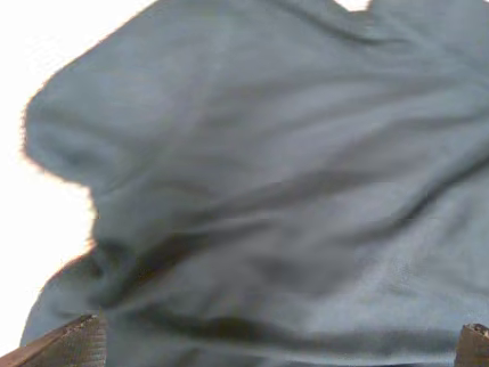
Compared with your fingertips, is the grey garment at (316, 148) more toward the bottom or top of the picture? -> Top.
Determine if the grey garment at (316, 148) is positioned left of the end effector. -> No.
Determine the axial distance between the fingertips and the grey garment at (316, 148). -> 8.1 inches.
